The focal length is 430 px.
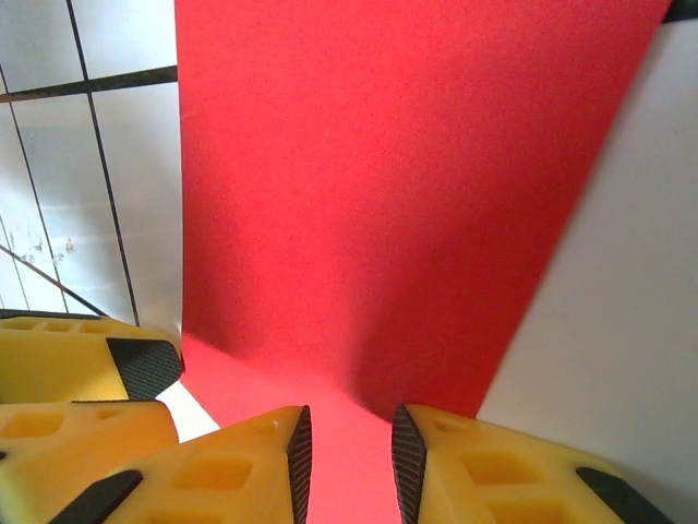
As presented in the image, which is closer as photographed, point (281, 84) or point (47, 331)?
point (281, 84)

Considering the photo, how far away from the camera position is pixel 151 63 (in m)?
0.118

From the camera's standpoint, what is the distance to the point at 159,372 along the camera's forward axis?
152mm

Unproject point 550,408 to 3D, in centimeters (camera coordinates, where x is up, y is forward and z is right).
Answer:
(-2.3, 6.9, 3.3)

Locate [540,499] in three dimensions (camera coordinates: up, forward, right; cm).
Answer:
(-3.1, 5.7, 2.6)

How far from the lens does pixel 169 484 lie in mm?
61

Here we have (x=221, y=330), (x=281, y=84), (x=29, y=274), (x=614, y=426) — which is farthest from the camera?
(x=29, y=274)

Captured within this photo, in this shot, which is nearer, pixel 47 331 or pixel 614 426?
pixel 614 426

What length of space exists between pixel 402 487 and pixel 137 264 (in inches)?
4.96

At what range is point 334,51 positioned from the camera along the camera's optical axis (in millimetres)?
75

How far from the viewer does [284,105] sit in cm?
8.6

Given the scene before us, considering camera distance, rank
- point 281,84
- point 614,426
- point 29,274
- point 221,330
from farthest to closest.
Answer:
point 29,274
point 221,330
point 281,84
point 614,426

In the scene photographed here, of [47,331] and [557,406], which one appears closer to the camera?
[557,406]

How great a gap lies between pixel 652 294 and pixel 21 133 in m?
0.265

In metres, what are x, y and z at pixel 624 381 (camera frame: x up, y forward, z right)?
(-0.016, 0.061, 0.039)

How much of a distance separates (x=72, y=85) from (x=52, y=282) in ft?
0.474

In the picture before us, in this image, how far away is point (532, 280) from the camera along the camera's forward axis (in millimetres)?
65

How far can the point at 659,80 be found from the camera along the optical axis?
0.049 m

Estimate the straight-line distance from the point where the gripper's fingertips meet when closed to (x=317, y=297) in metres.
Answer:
0.029

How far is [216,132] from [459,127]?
6.3cm

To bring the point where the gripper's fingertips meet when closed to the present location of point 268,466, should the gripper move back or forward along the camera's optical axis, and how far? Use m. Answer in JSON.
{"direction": "back", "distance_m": 0.028}

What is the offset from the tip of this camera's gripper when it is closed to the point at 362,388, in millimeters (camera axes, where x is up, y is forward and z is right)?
(7, 3, 1)

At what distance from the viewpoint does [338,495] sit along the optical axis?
0.373ft

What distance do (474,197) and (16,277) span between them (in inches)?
14.50

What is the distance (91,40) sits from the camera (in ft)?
0.448

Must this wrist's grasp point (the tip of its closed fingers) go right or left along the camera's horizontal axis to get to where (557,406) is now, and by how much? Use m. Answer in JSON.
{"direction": "right", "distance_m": 0.031}
